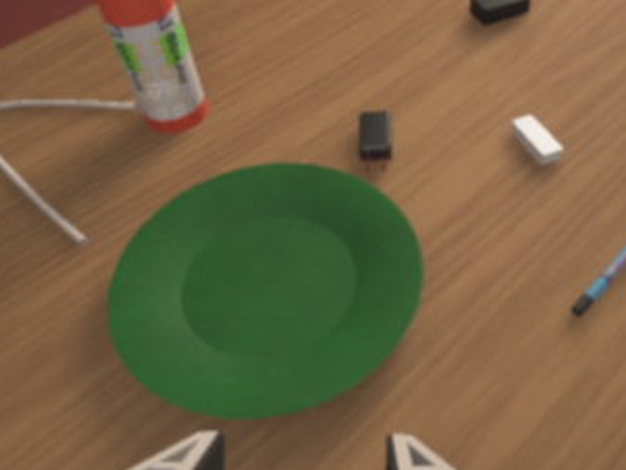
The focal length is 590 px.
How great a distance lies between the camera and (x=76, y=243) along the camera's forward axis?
45.5 cm

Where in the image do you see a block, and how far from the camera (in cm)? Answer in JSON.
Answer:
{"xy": [536, 139], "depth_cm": 45.6}

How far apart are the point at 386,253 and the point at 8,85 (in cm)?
44.1

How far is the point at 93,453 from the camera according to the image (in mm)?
342

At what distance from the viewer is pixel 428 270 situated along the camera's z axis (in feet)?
1.306

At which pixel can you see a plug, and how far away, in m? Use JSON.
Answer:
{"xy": [376, 137], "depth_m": 0.471}

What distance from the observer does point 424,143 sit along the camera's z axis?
0.483 meters

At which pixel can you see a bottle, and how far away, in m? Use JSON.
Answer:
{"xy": [143, 24], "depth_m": 0.454}

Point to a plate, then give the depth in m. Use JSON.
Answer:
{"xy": [264, 289], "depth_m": 0.399}

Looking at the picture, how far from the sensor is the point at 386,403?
33.9 cm

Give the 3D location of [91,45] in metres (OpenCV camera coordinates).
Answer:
(-0.233, -0.200, 0.645)

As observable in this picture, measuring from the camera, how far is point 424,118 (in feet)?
1.655

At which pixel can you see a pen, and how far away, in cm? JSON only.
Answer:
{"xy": [625, 257], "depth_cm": 37.6}

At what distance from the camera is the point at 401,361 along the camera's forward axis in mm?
356

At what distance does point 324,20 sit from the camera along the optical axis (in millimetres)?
628

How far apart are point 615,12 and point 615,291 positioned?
348 mm

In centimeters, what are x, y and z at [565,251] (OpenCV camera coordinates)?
(17.3, 1.1, 39.5)
